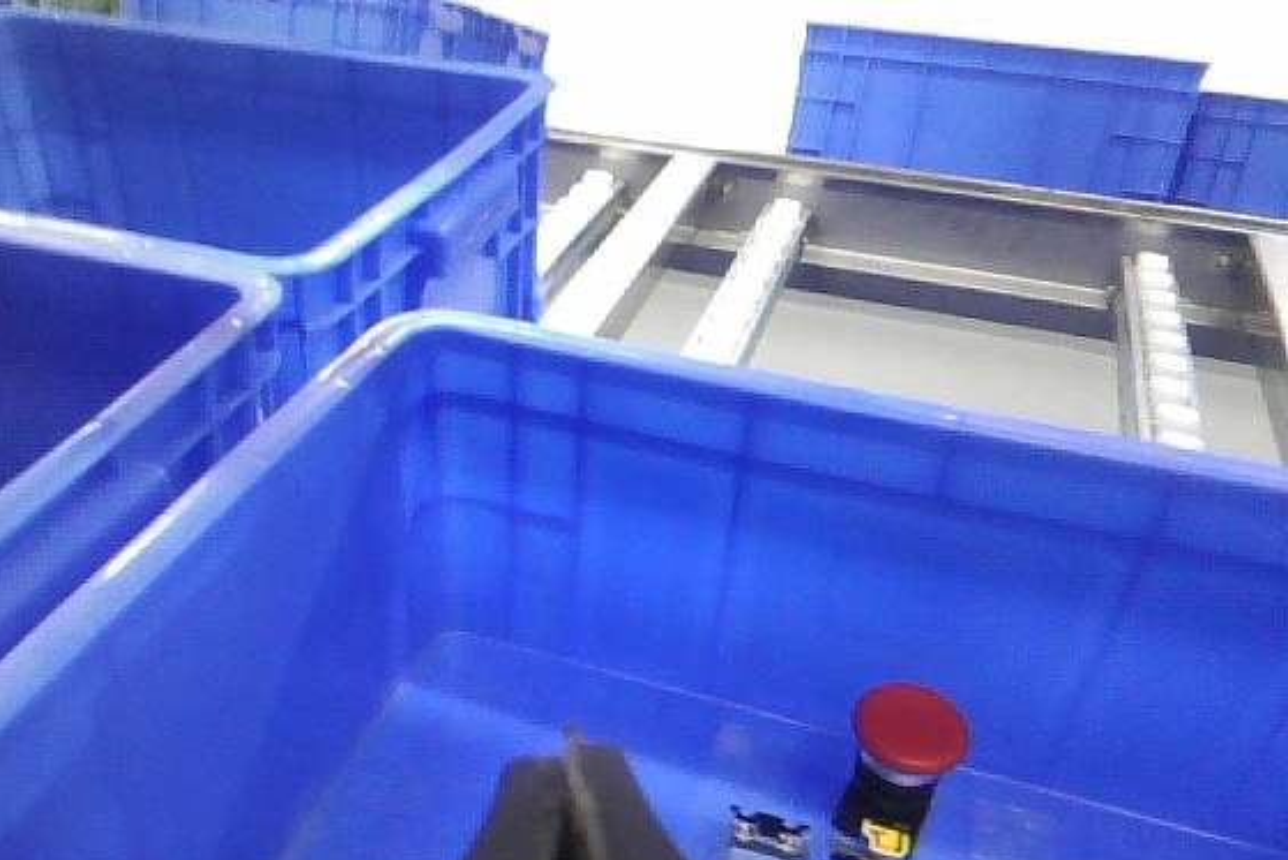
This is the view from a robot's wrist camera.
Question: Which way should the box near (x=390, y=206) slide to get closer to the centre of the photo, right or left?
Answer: right

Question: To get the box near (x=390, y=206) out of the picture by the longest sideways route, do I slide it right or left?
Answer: right

